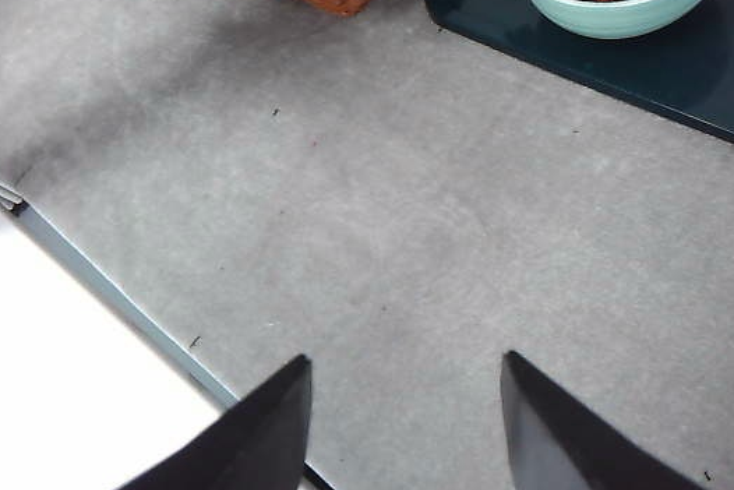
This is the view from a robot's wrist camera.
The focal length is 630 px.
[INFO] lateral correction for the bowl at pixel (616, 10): right 4.0 inches
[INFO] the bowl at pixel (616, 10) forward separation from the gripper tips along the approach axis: 8.5 inches
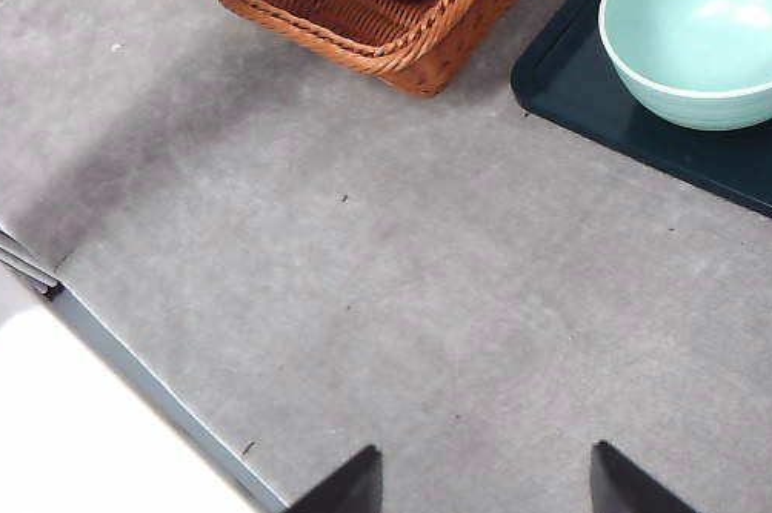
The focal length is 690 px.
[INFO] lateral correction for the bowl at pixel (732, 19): right 5.4 inches
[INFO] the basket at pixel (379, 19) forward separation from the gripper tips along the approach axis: 16.3 inches
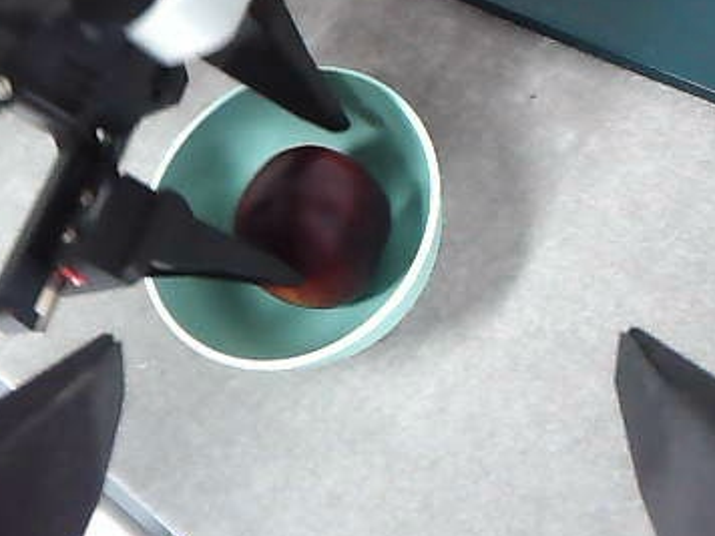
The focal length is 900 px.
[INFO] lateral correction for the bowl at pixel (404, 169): right 0.5 inches
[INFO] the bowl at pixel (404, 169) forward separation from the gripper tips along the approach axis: 9.1 inches
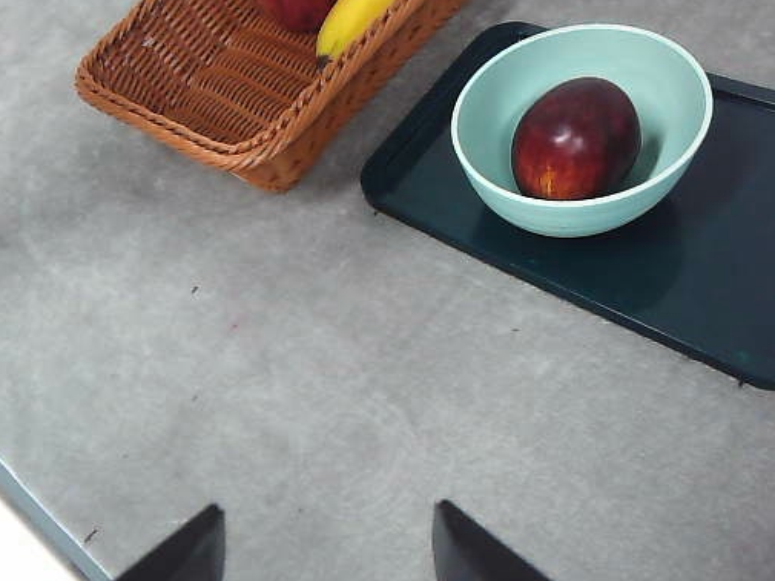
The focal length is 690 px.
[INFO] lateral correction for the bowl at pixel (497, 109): right 3.8 inches
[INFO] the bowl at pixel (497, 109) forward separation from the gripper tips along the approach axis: 12.0 inches
